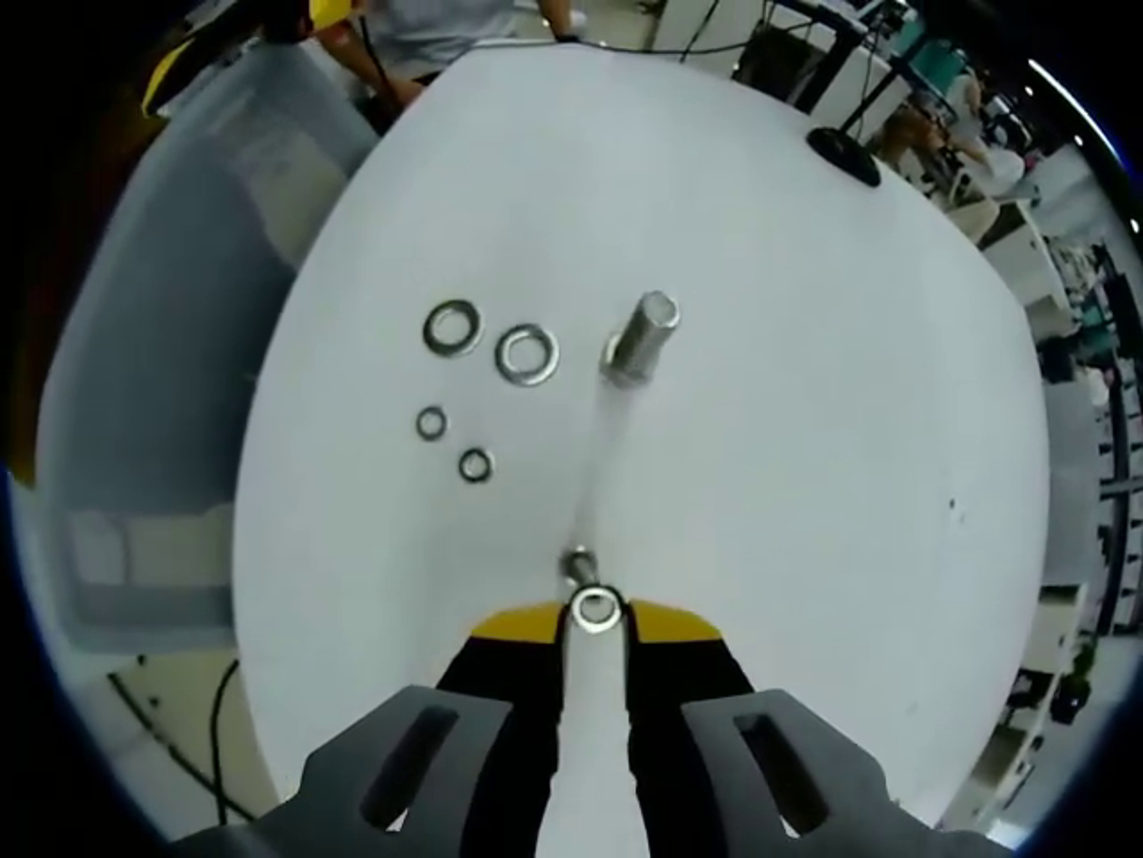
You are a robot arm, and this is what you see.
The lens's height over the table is 0.198 m.
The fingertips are 0.066 m off the table.
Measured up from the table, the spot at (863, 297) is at 0.000 m.
